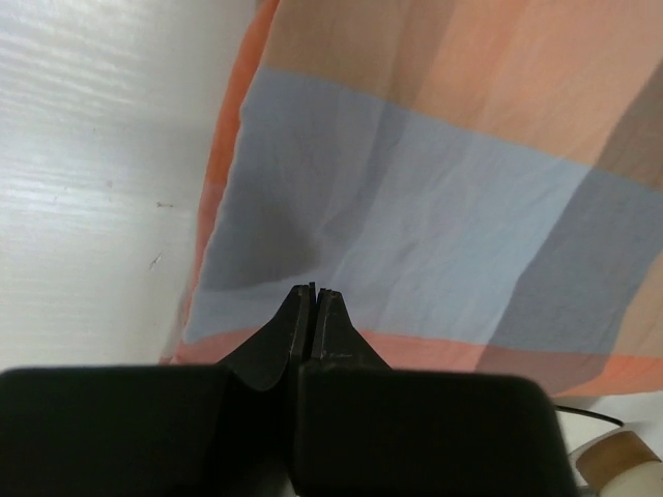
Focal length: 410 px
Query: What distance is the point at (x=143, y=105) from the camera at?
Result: 128 mm
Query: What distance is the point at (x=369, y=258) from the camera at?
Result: 181 mm
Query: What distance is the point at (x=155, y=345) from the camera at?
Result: 185 mm
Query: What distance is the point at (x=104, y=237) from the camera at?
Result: 149 mm
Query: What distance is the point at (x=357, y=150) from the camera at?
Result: 152 mm
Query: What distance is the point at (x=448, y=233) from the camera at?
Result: 186 mm
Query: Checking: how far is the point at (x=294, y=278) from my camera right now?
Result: 175 mm
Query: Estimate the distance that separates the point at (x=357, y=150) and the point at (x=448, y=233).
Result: 62 mm
